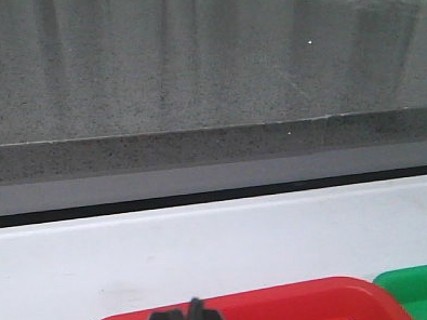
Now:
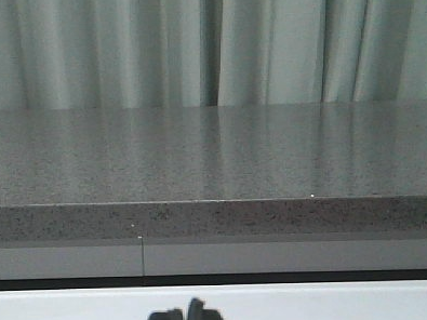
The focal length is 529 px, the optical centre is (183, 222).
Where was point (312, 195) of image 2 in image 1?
[147, 129]
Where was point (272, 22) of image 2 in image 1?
out of view
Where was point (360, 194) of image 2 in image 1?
[192, 125]
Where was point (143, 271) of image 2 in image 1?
out of view
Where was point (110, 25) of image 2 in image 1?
out of view
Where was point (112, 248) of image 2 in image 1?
out of view
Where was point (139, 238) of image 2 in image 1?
out of view
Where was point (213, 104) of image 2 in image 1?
out of view
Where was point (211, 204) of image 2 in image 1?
[44, 146]
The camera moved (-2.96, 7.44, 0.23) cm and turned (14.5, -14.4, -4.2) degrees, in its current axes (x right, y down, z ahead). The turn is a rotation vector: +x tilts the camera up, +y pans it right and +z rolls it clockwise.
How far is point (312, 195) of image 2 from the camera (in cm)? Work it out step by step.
In image 1: (147, 129)
Lens distortion: small
Without the rotation = (147, 129) rotated by (-14.5, 14.4, 4.2) degrees = (283, 267)
Disparity in y = 267 - 195 = 72 px
Pixels from centre = 267 - 222 = 45 px
Depth = (focal length * move down - pixels from centre * move ahead) / disparity = (529 * 7.44 - 45 * 0.23) / 72 = (3935.76 - 10.35) / 72 = 3925.41 / 72 = 54.5 cm
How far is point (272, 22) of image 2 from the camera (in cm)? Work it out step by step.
In image 1: out of view, so can't triangulate
Depth by eye ~ 107.5 cm
